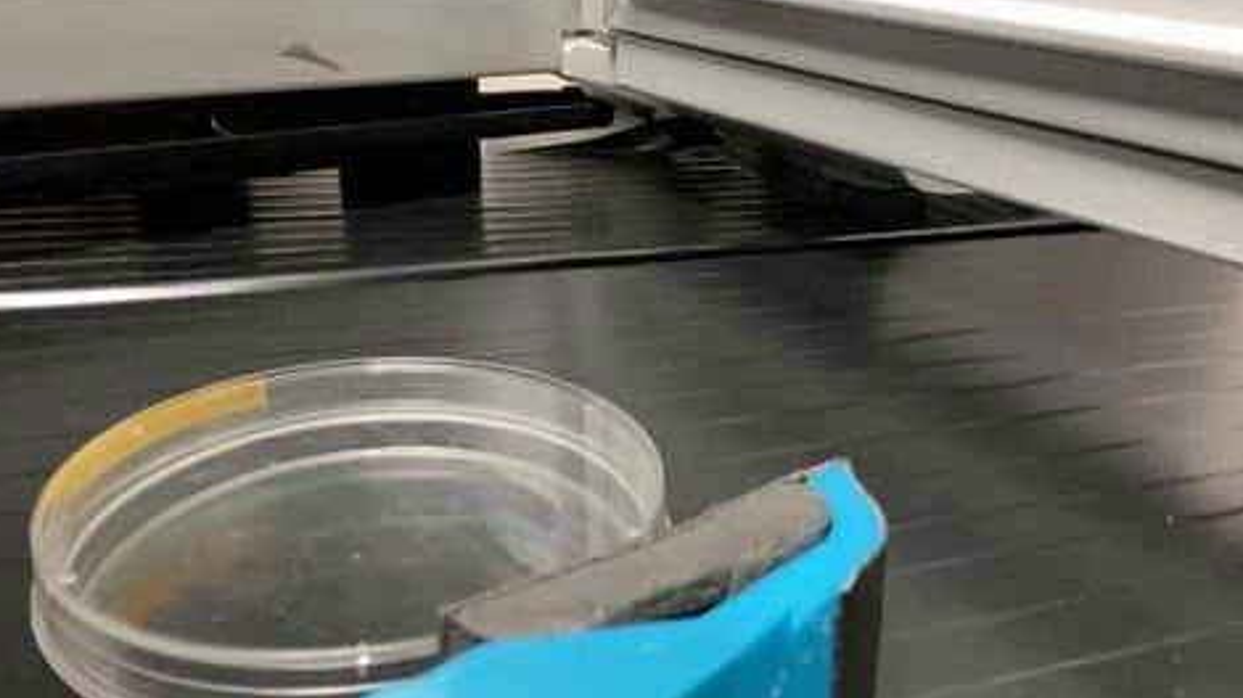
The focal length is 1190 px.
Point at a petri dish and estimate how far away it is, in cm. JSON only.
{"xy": [339, 530], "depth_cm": 21.4}
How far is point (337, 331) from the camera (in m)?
0.316
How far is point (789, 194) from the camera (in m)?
0.464
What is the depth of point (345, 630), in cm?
19.0
